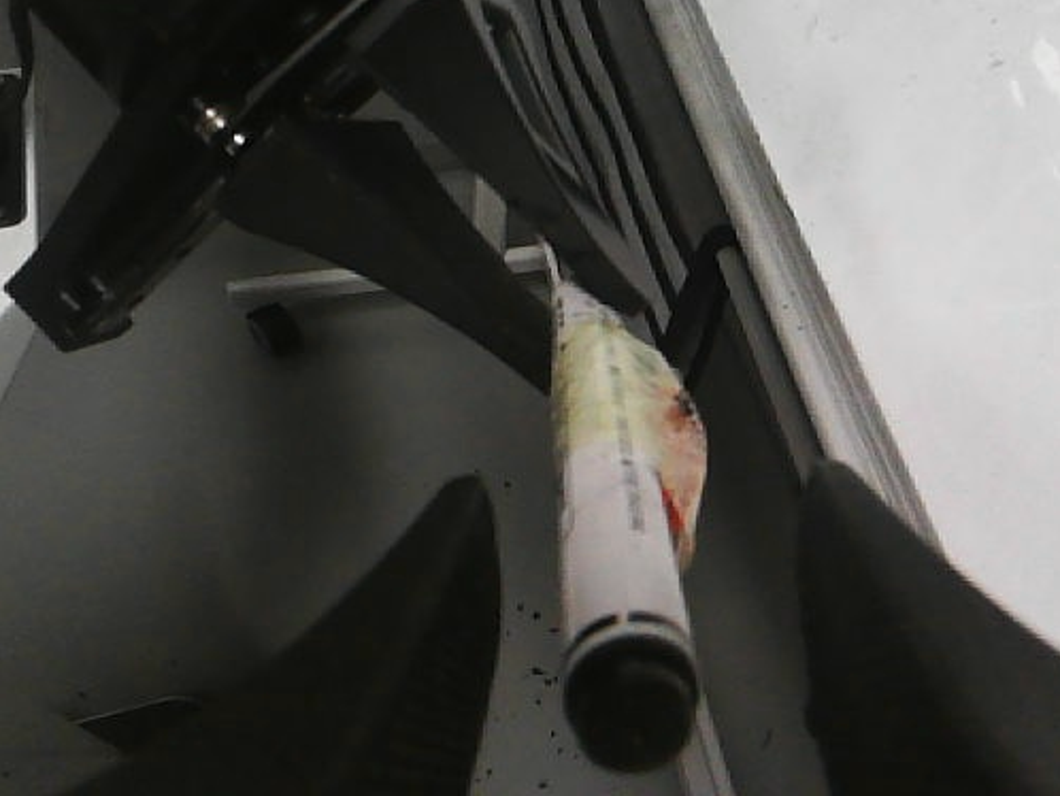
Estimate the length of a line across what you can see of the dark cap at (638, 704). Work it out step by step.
True span ≈ 1.3 cm
Opposite edges: (565, 704), (694, 704)
Span in the image = 694 - 565 = 129 px
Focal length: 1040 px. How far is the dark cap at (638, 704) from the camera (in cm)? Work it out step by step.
Depth = focal length * true span / span in the image = 1040 * 1.3 / 129 = 10.5 cm
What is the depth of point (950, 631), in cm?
7.9
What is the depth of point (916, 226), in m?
0.301
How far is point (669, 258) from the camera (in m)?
0.535
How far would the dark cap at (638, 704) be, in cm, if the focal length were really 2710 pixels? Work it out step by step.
Depth = focal length * true span / span in the image = 2710 * 1.3 / 129 = 27.3 cm
